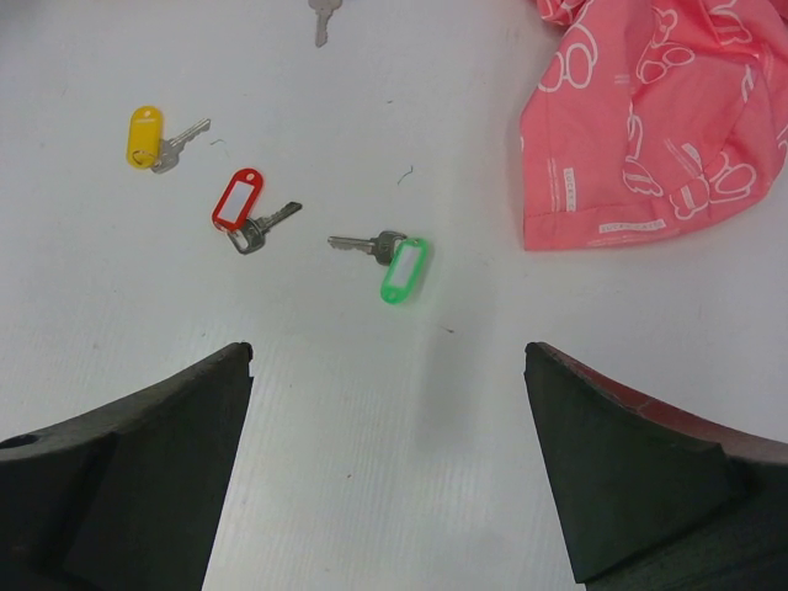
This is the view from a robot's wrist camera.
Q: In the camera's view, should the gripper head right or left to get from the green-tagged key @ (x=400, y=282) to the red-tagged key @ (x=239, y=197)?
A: left
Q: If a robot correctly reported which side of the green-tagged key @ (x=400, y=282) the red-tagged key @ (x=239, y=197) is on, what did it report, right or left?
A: left
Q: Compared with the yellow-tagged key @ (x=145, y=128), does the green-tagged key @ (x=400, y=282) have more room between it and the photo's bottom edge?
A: no
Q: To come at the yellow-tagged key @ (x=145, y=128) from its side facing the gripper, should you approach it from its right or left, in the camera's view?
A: right
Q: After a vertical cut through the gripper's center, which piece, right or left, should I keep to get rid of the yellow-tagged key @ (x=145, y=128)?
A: right
